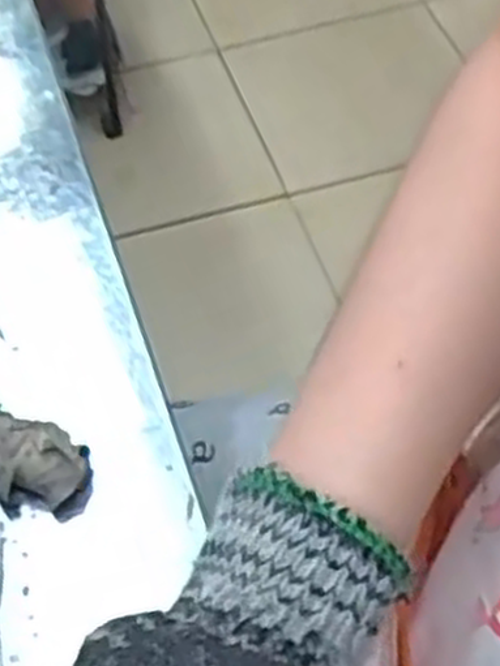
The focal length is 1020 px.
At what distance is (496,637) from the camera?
12.66 inches

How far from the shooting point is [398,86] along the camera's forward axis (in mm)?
1738

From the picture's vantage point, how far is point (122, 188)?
1.656 metres

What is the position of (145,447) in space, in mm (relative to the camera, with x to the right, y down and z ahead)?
(-52, 57, 501)

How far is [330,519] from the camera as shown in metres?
0.276

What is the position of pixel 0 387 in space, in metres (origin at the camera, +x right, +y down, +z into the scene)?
(-0.128, 0.028, 0.517)

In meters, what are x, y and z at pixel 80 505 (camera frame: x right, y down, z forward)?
(-0.081, 0.083, 0.483)

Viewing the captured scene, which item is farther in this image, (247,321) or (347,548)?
(247,321)

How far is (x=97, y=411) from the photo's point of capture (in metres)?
0.511

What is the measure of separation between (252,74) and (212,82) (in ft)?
0.246

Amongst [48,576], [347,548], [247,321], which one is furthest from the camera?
[247,321]

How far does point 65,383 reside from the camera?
0.521 m

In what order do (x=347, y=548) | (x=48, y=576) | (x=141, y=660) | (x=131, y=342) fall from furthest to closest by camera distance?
(x=131, y=342), (x=48, y=576), (x=347, y=548), (x=141, y=660)

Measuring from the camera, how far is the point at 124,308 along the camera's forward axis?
22.03 inches

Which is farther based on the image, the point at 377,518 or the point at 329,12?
the point at 329,12

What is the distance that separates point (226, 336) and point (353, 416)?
4.811ft

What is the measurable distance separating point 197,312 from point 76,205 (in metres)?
1.142

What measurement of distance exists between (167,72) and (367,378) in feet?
5.064

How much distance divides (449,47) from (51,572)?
1576 millimetres

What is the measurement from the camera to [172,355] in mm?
1747

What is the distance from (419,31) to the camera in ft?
6.018

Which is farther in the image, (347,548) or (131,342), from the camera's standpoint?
(131,342)

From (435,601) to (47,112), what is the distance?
0.443m
